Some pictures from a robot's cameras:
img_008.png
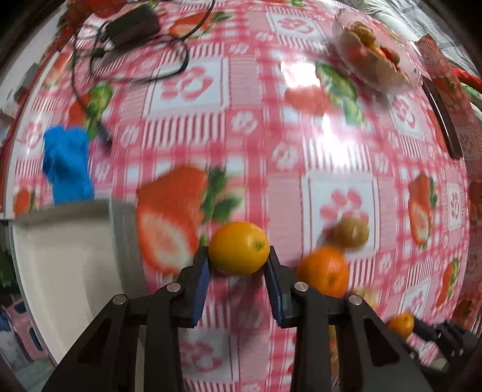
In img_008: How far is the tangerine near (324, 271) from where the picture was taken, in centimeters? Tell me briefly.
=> Close to 9.9 cm.
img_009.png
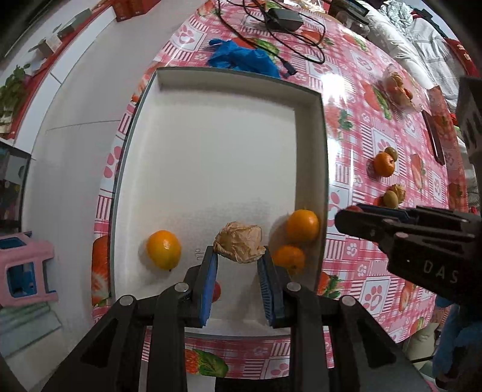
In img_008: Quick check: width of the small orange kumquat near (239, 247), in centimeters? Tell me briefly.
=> 3.5 cm wide.
